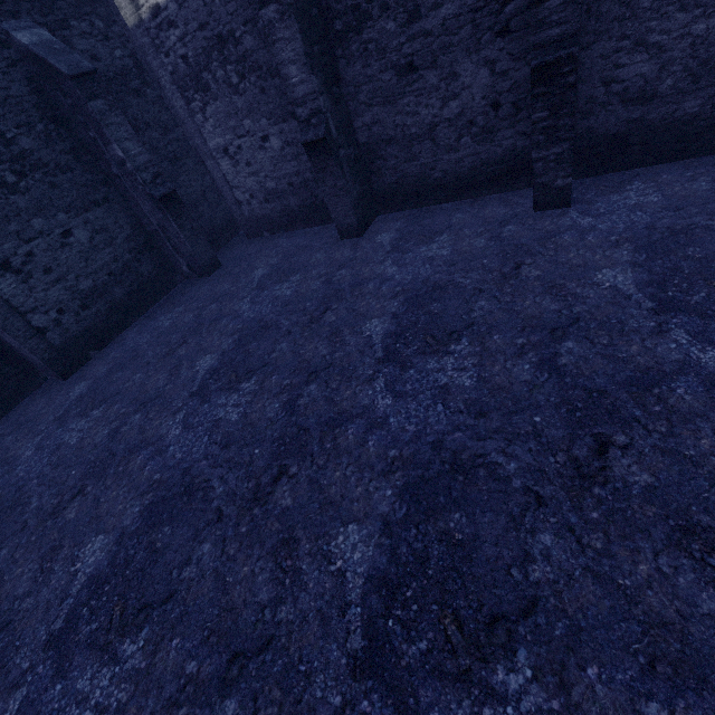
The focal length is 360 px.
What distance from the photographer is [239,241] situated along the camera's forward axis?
38.2 feet

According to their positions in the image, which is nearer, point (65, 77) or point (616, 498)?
point (616, 498)

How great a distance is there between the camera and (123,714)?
2.96 m

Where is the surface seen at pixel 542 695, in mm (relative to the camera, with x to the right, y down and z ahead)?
(1171, 2140, 2264)

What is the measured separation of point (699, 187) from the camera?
5590mm

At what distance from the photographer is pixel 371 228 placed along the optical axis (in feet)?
28.8

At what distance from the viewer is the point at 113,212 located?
8953 mm

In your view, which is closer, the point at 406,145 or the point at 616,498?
the point at 616,498

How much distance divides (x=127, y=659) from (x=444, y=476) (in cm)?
336

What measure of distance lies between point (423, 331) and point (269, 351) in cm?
271

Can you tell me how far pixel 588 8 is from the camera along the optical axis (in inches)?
217

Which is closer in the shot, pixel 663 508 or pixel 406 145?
pixel 663 508

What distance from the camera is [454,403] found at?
4.13 m

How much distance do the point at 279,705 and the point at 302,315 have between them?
17.6ft

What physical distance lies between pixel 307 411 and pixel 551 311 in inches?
137

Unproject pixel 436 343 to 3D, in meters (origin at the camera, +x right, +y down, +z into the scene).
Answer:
(1.10, -0.19, 4.98)

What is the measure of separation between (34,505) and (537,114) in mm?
9771

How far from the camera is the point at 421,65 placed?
6754mm

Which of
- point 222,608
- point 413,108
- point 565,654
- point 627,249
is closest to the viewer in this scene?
point 565,654

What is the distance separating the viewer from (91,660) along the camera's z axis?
336 cm

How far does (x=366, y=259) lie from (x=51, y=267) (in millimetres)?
6973

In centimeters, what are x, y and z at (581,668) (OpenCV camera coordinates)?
(144, 199, 229)

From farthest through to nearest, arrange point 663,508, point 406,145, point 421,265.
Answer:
point 406,145 > point 421,265 > point 663,508
